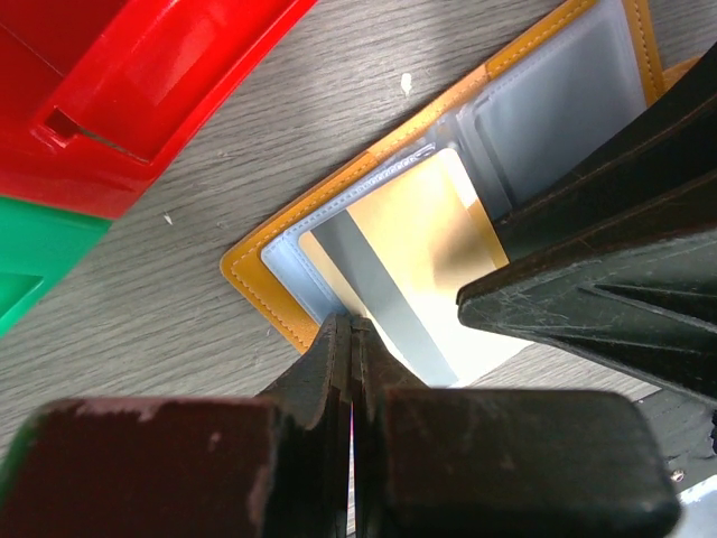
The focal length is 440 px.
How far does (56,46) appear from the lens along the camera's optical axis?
3.95 inches

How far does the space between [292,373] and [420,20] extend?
0.338 feet

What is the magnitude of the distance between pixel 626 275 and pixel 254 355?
11.5 cm

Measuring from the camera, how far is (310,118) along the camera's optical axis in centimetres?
12.6

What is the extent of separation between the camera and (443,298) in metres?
0.150

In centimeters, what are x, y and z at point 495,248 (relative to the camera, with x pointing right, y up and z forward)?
(4.4, 0.8, 14.3)

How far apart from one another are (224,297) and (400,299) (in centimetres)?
5.7

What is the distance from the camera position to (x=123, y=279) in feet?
0.424

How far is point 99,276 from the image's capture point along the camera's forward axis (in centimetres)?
12.6

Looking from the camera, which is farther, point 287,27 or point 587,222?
point 587,222

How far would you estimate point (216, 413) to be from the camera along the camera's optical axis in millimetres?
33

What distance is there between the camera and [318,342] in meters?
0.113

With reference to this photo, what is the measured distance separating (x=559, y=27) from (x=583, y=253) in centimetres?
7.7

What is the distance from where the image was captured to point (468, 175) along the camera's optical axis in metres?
0.142

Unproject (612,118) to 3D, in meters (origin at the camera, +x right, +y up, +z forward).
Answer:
(0.085, 0.051, 0.146)

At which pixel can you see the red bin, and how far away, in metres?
(146,79), 0.074 metres

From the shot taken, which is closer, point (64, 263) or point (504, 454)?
point (504, 454)
